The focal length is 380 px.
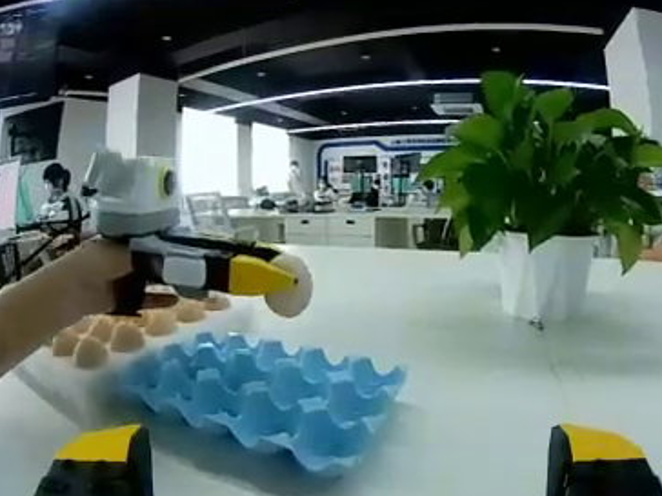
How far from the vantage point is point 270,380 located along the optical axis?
12.29 inches

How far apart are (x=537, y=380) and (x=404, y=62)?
478.8 centimetres

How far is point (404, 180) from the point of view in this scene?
210.64 inches

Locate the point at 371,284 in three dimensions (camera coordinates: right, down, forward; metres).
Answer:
(0.080, 0.072, 0.748)

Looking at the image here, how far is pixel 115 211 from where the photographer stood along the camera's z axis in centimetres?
27.2

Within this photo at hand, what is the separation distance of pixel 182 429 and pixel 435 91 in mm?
5918

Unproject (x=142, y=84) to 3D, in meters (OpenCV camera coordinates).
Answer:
(-2.320, -1.994, 3.979)

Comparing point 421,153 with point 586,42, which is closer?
point 586,42

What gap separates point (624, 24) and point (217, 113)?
5.36 m

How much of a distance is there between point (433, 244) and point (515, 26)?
2.40 m

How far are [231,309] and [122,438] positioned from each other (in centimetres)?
41.3

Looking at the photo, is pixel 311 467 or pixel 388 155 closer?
pixel 311 467

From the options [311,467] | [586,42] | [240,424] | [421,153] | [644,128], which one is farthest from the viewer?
[421,153]

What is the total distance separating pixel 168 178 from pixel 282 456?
0.24m

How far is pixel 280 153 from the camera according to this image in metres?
5.70

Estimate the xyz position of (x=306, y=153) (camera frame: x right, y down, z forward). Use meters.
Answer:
(-0.375, -1.421, 5.642)

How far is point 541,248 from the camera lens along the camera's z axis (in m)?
0.46

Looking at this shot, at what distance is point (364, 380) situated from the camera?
1.059 feet

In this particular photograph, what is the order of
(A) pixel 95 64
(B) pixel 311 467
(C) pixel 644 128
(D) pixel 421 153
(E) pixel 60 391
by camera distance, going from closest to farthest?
1. (B) pixel 311 467
2. (E) pixel 60 391
3. (C) pixel 644 128
4. (A) pixel 95 64
5. (D) pixel 421 153

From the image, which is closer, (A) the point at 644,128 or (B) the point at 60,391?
(B) the point at 60,391

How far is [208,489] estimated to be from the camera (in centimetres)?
20.8

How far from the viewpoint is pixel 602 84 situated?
12.377ft

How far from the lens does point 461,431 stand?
10.51 inches
